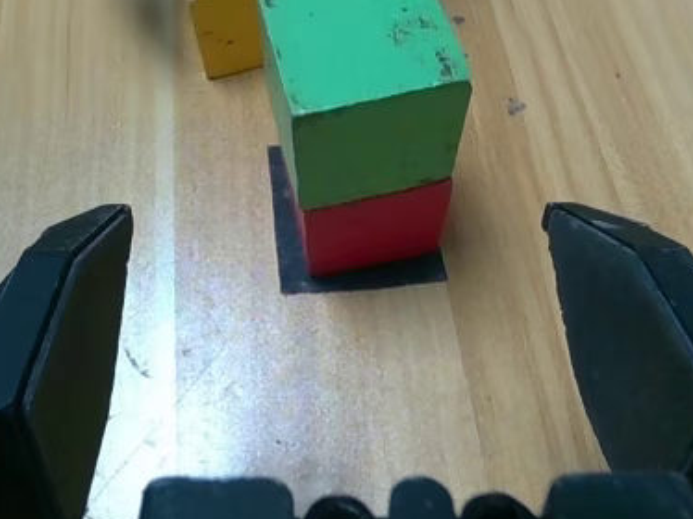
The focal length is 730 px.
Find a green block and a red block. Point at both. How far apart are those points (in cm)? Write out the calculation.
Green block: pixel (365, 62), depth ≈ 15.8 cm
Red block: pixel (356, 234), depth ≈ 19.9 cm
Gap across the image ≈ 3.9 cm
Depth gap = 19.9 - 15.8 = 4.1 cm
Distance = √(gap across the image² + depth gap²) = √(3.9² + 4.1²) = 5.7 cm
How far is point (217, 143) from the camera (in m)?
0.245
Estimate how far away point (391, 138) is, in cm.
16.6
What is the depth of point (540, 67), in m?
0.250
